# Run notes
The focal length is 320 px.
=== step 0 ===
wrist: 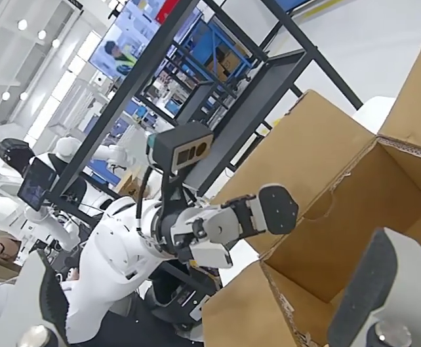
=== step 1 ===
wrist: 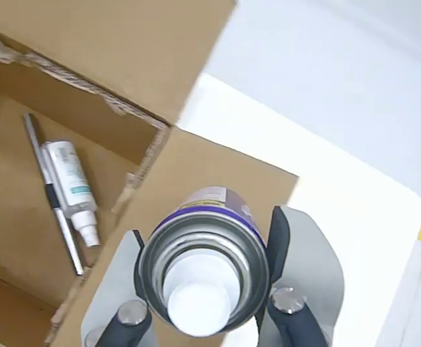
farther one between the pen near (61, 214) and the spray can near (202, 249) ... The pen
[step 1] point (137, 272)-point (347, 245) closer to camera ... Point (137, 272)
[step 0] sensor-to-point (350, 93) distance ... 96.9 centimeters
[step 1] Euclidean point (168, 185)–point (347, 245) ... 30.5 centimeters
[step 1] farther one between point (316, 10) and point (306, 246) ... Point (316, 10)
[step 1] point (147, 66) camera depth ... 29.2 centimeters
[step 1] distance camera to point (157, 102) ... 29.3 centimeters
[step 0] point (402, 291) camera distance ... 7.2 centimeters
